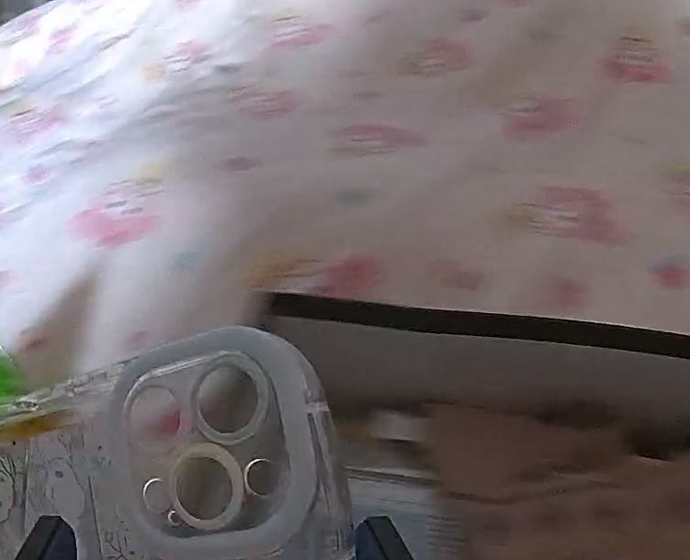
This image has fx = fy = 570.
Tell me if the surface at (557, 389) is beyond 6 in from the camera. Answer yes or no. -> yes
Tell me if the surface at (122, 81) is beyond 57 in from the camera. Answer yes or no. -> no
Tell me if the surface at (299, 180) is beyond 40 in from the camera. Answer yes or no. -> no
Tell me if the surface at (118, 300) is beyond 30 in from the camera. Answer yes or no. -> no
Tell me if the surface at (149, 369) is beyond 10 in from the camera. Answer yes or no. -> no
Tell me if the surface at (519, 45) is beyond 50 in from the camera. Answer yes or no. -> no
